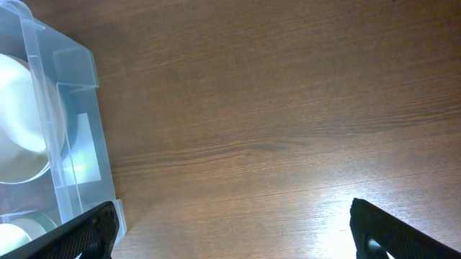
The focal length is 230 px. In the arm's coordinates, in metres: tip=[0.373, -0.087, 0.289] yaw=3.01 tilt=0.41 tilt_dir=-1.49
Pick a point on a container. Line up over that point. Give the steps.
Container: pixel (69, 186)
Spot straight below the gripper: (245, 143)
Offset right in the picture ~ -0.223 m
Offset up in the picture ~ -0.048 m
Picture right, in the arm's axes = (cos(yaw), sin(yaw)) = (cos(3.01), sin(3.01)) = (-0.991, 0.131)
Picture up, in the arm's axes = (-sin(yaw), cos(yaw)) = (-0.131, -0.991)
Move = offset right * picture right + offset up * picture up = -0.223 * (-0.991, 0.131) + (-0.048) * (-0.131, -0.991) = (0.227, 0.018) m
Goal = tip + move = (0.373, -0.087) + (0.227, 0.018) = (0.600, -0.069) m
Distance to move = sqrt(0.227**2 + 0.018**2) = 0.228 m
Lined up to begin with (within 0.02 m)? 0.228 >= 0.02, so no
